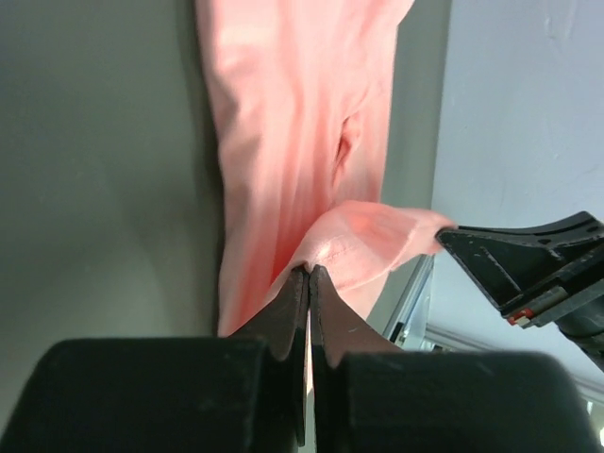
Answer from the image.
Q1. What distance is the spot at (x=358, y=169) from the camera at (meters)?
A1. 0.282

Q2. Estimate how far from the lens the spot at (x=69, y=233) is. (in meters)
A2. 0.119

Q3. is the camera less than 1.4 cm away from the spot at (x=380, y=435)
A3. No

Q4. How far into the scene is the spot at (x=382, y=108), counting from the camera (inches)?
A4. 11.8

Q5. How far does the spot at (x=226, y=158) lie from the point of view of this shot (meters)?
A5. 0.161

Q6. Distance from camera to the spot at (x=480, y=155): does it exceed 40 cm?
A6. Yes

